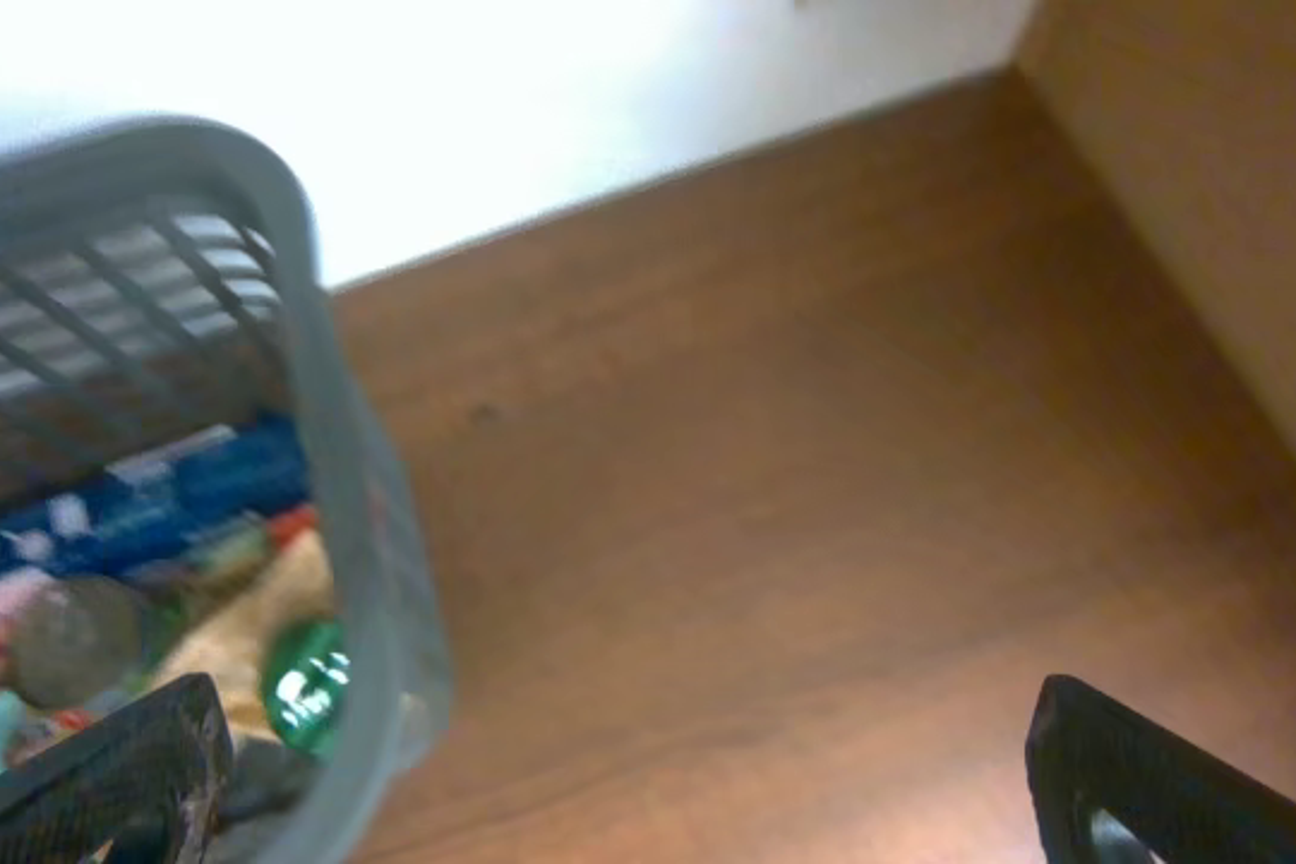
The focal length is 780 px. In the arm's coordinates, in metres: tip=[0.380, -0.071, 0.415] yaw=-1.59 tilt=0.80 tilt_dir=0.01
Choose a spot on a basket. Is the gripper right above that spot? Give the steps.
Basket: pixel (104, 315)
Spot straight below the gripper: (656, 730)
Gap right in the image ≈ -0.274 m
Gap up in the image ≈ 0.189 m
Image right, in the arm's axes = (cos(yaw), sin(yaw)) = (cos(-1.59), sin(-1.59)) = (-0.019, -1.000)
Image up, in the arm's axes = (-sin(yaw), cos(yaw)) = (1.000, -0.019)
Move = gap right · image right + gap up · image up = -0.274 · (-0.019, -1.000) + 0.189 · (1.000, -0.019) = (0.194, 0.270) m
New position = tip + move = (0.380, -0.071) + (0.194, 0.270) = (0.574, 0.199) m
Length of the move = √(0.194² + 0.270²) = 0.332 m
Lined up (within 0.02 m)? 0.332 ≥ 0.02, so no
